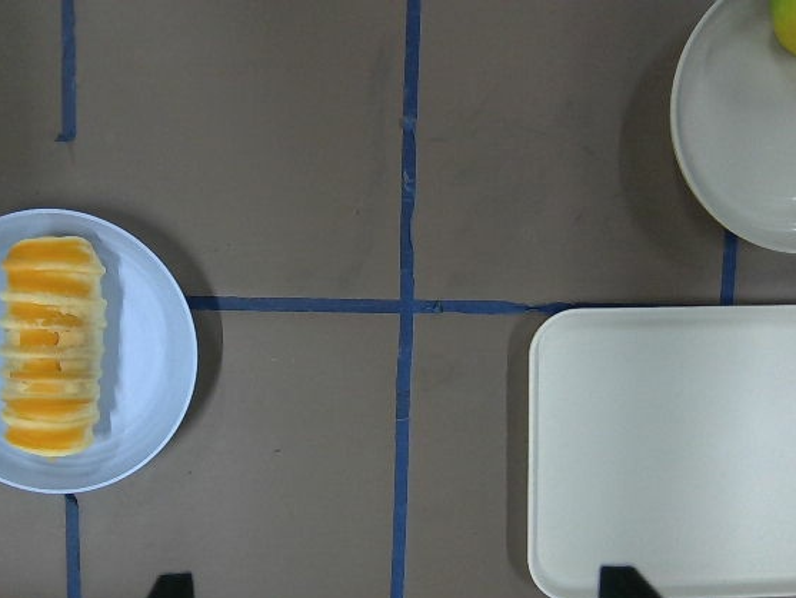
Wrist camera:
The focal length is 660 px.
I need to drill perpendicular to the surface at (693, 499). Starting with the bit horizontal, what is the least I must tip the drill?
89 degrees.
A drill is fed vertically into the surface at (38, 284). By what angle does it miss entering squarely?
12 degrees.
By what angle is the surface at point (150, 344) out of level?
3 degrees.
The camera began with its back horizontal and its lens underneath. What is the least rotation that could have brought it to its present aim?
5 degrees.
